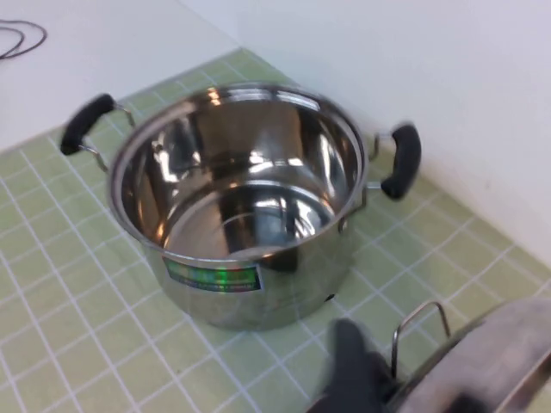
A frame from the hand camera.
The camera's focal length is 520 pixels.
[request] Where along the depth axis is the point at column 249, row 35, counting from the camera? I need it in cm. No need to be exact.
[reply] 84 centimetres
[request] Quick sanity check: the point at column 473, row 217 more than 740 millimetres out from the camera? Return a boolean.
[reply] false
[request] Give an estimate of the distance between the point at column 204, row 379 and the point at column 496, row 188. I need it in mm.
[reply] 348 millimetres
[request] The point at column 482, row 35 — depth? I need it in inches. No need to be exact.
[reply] 19 inches
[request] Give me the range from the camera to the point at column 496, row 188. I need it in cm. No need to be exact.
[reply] 54 centimetres
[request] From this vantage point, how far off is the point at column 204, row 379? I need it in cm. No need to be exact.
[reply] 47 centimetres
